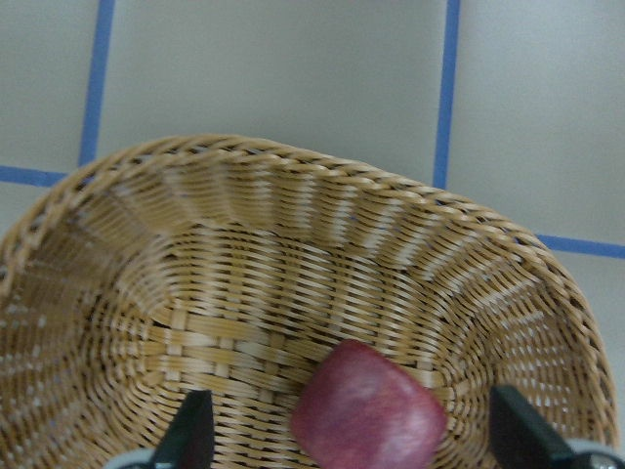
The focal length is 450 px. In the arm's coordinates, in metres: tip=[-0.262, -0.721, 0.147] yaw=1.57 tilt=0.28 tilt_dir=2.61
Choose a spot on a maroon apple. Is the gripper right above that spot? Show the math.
Maroon apple: pixel (363, 415)
Going straight down, the gripper lands at: (305, 352)
Offset right in the image ~ 0.027 m
Offset up in the image ~ -0.029 m
Image right, in the arm's axes = (cos(yaw), sin(yaw)) = (cos(1.57), sin(1.57)) = (0.001, 1.000)
Image up, in the arm's axes = (-sin(yaw), cos(yaw)) = (-1.000, 0.001)
Move = offset right * image right + offset up * image up = 0.027 * (0.001, 1.000) + (-0.029) * (-1.000, 0.001) = (0.029, 0.027) m
Target = tip + move = (-0.262, -0.721) + (0.029, 0.027) = (-0.233, -0.694) m
Length of the move = sqrt(0.029**2 + 0.027**2) = 0.040 m
Lined up (within 0.02 m)? 0.040 >= 0.02, so no
